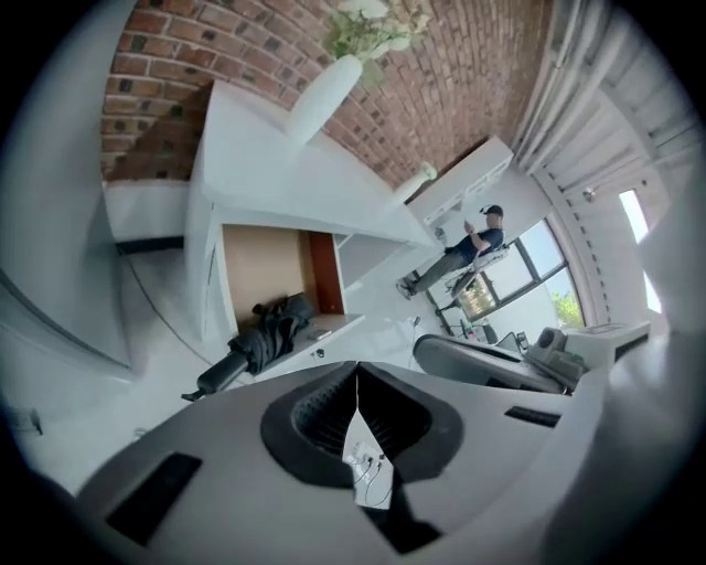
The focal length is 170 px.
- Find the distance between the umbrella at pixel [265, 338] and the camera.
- Depth: 0.227 m.
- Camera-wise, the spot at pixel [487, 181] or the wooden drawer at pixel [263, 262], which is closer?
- The wooden drawer at pixel [263, 262] is in front.
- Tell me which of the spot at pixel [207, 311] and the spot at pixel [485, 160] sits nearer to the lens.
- It looks like the spot at pixel [207, 311] is nearer.
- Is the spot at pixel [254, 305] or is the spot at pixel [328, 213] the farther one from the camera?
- It's the spot at pixel [254, 305].
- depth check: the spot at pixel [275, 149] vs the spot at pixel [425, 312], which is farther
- The spot at pixel [425, 312] is the farther one.
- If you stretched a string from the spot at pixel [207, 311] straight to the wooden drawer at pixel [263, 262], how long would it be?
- Looks like 0.217 m.
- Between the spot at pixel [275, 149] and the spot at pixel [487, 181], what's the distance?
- roughly 2.193 m
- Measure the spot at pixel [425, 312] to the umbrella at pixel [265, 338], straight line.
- Looks like 2.456 m.
